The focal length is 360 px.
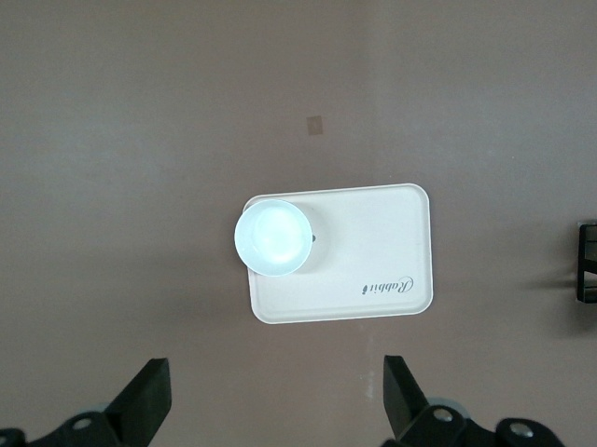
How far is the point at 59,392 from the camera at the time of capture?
0.648 metres

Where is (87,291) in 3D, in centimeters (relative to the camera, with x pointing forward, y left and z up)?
(62.7, 37.4, -11.3)

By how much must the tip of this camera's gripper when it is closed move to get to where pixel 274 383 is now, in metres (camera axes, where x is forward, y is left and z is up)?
(0.468, 0.037, -0.212)

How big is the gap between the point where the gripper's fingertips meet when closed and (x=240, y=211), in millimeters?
457

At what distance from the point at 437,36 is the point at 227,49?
0.332 metres

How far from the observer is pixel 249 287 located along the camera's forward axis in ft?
2.021

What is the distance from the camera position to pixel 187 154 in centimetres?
59.5

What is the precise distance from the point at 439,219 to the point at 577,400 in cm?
39.8

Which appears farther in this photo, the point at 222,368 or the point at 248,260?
the point at 222,368

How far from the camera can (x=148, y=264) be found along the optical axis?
61.8 centimetres

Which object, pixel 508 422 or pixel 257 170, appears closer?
pixel 508 422

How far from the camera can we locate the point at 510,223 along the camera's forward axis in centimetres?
59.0

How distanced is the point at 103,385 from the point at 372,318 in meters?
0.495

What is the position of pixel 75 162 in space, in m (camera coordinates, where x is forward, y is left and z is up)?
(0.603, 0.381, 0.110)

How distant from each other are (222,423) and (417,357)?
365 mm

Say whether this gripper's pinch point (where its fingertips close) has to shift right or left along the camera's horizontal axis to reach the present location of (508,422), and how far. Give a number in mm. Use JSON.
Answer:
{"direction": "right", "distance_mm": 68}

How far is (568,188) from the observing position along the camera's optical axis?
581 millimetres

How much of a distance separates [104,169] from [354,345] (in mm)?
519

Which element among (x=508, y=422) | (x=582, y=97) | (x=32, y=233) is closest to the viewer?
(x=508, y=422)

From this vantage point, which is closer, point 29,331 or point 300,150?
point 300,150

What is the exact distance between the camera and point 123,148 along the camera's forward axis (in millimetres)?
598

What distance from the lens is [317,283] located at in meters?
0.611

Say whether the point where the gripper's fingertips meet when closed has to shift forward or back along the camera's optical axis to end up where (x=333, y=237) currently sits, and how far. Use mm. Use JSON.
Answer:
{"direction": "forward", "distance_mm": 437}

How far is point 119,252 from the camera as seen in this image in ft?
2.025

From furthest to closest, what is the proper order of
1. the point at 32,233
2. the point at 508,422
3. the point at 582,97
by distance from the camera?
the point at 32,233 > the point at 582,97 > the point at 508,422

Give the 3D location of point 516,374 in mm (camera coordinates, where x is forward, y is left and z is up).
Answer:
(616, -369, -254)

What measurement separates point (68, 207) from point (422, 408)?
0.668 meters
